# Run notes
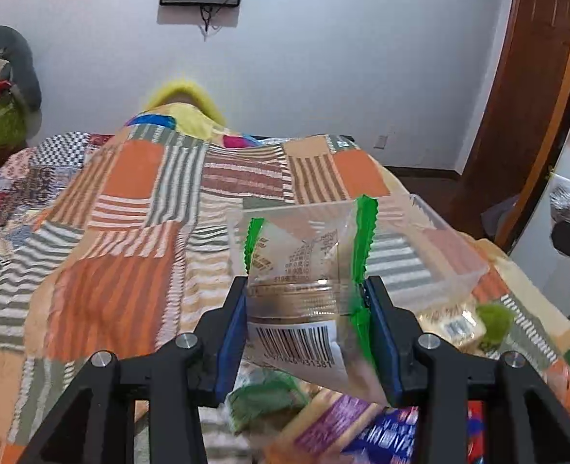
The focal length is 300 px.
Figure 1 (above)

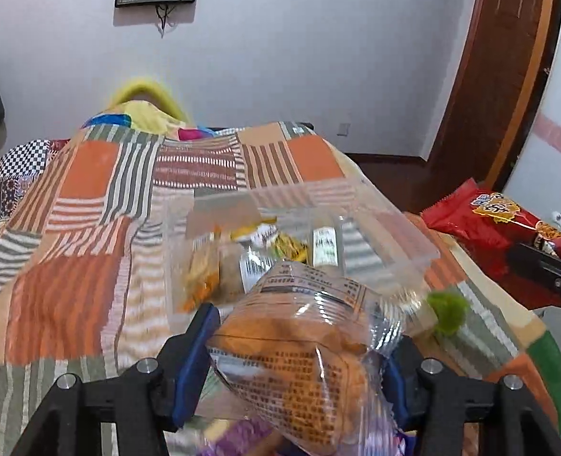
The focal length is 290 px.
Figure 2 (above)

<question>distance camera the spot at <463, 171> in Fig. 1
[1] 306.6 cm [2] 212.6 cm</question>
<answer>2</answer>
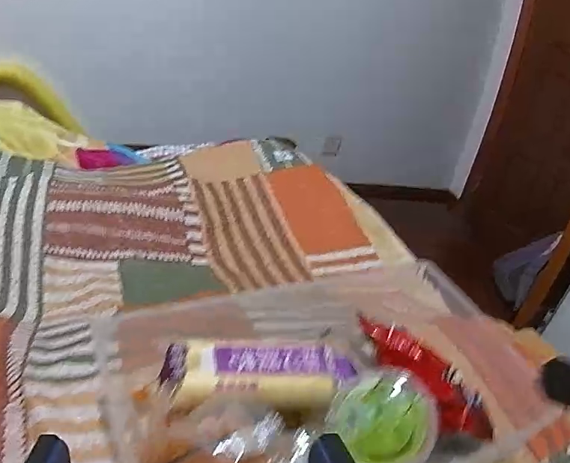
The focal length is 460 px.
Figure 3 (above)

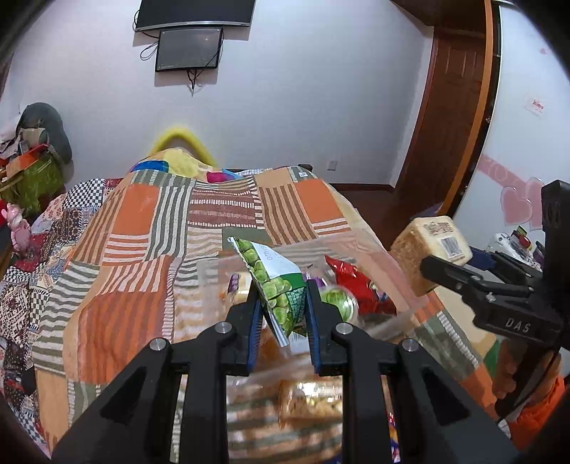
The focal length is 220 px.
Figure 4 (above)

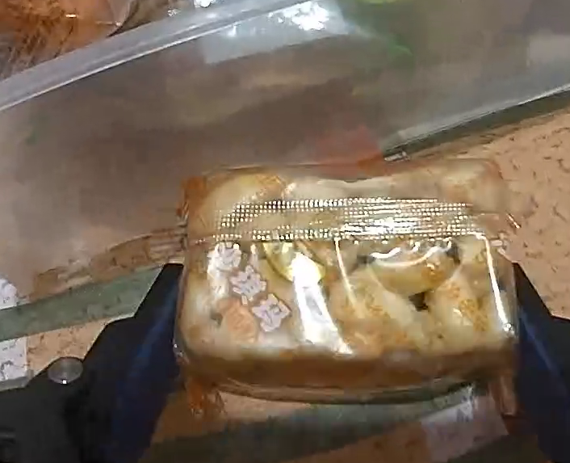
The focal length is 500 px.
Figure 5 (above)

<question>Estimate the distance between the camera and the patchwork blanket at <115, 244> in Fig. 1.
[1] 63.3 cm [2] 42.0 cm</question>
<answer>2</answer>
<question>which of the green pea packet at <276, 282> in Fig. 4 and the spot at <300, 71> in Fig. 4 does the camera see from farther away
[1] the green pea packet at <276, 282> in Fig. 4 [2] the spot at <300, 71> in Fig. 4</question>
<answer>2</answer>
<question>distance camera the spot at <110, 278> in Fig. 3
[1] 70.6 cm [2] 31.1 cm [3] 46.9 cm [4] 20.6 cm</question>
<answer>3</answer>
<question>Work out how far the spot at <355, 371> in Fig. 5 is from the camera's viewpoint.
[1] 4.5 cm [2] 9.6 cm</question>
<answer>2</answer>
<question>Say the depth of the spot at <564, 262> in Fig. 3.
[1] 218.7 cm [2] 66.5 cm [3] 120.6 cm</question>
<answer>3</answer>
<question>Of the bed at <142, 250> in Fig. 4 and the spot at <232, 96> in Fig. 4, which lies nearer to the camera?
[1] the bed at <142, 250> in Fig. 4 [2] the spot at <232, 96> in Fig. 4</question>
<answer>1</answer>
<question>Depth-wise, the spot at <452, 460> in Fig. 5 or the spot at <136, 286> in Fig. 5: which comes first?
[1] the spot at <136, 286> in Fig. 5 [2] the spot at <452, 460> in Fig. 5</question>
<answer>2</answer>
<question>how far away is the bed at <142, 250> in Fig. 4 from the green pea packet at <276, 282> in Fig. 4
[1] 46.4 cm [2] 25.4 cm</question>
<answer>1</answer>
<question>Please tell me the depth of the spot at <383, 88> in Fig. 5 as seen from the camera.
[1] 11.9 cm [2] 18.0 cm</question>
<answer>1</answer>
